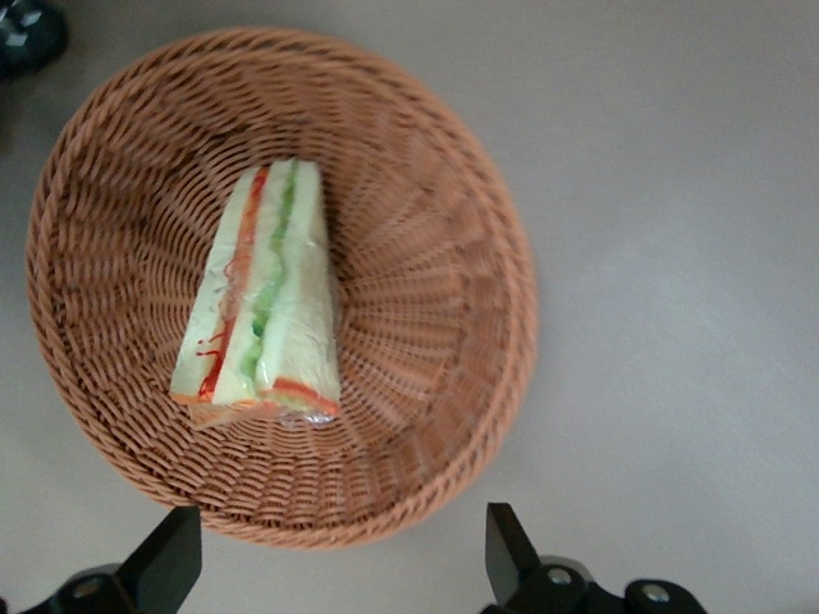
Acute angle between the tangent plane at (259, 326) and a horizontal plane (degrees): 46
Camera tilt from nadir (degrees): 15
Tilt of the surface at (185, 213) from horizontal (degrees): 3
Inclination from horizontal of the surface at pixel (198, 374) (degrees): 38
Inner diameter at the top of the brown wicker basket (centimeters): 27.3
